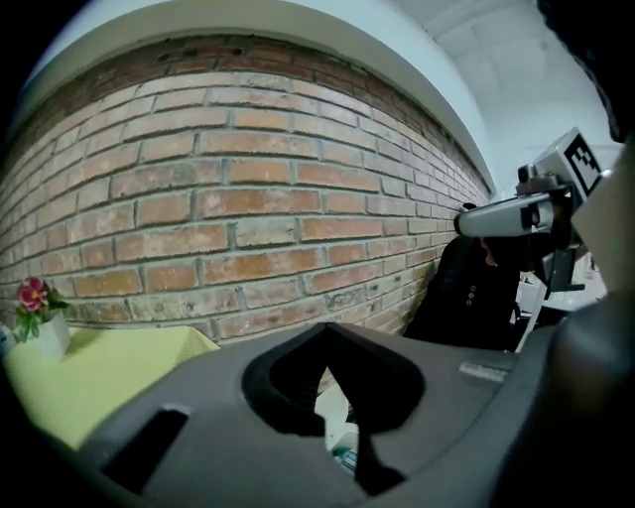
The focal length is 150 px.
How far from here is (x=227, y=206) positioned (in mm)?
230

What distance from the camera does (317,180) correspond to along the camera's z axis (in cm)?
29.6

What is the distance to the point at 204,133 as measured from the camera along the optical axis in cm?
18.8

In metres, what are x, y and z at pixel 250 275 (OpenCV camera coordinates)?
(-0.131, 0.044, 0.262)

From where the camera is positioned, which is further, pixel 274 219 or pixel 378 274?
pixel 378 274

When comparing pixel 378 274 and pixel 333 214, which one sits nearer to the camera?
pixel 333 214

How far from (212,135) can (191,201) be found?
12.9cm

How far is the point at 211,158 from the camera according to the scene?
204 mm

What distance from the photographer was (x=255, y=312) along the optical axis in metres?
0.273

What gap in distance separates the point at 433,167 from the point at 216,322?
0.891 m

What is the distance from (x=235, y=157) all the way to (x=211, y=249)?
0.171 meters

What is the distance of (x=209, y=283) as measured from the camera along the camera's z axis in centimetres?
23.0

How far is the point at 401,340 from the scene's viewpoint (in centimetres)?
6.6

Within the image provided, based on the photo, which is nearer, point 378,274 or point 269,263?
point 269,263

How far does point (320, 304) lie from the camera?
1.104 ft

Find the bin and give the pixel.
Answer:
(339,422)

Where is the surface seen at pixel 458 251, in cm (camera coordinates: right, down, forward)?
(50.7, -0.1, 43.6)

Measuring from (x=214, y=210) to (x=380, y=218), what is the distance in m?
0.384

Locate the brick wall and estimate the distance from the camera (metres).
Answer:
(248, 197), 0.244 metres
